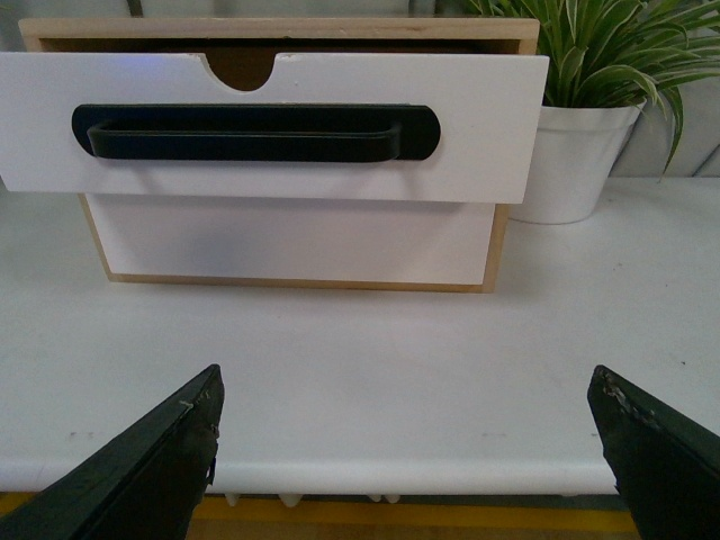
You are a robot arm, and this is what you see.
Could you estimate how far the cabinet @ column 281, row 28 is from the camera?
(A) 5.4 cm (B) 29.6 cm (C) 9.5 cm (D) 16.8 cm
B
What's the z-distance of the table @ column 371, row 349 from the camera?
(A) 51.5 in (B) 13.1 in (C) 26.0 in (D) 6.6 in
B
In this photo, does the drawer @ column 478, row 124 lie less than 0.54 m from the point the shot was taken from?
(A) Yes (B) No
A
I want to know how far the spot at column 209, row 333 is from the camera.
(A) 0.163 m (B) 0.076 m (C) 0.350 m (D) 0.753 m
C
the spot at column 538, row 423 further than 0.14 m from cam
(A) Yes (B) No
A
